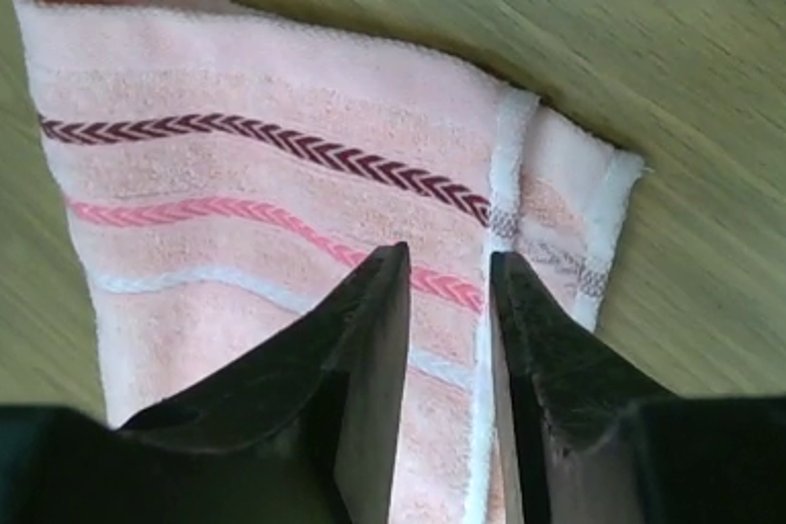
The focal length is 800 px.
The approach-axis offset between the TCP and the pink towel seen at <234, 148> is 6.5 cm.
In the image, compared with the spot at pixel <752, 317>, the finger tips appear higher.
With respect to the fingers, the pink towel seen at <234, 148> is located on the left.
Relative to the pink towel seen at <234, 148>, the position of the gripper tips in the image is lower.
